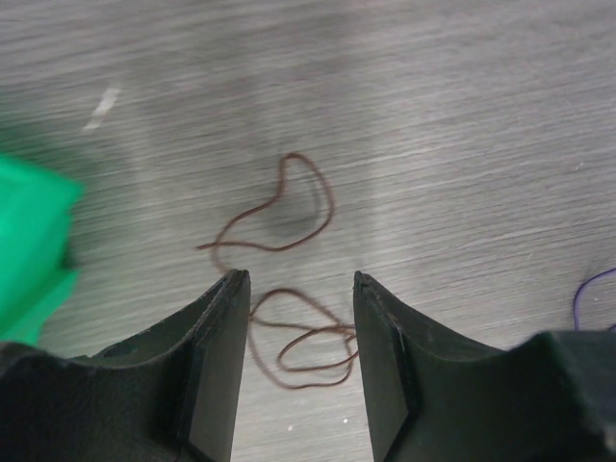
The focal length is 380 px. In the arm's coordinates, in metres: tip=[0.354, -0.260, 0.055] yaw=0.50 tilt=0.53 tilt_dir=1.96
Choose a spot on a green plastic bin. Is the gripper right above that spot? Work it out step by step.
Green plastic bin: at (37, 197)
Where the gripper would land: (296, 244)
Error right in the image ≈ -0.093 m
Error up in the image ≈ 0.035 m
Image right, in the arm's axes = (cos(yaw), sin(yaw)) = (cos(0.50), sin(0.50)) = (0.878, 0.479)
Image up, in the arm's axes = (-sin(yaw), cos(yaw)) = (-0.479, 0.878)
Move = error right × image right + error up × image up = -0.093 × (0.878, 0.479) + 0.035 × (-0.479, 0.878) = (-0.098, -0.014) m
New position = tip + move = (0.354, -0.260) + (-0.098, -0.014) = (0.256, -0.274) m
Length of the move = √((-0.098)² + (-0.014)²) = 0.099 m
Lined up (within 0.02 m)? 0.099 ≥ 0.02, so no
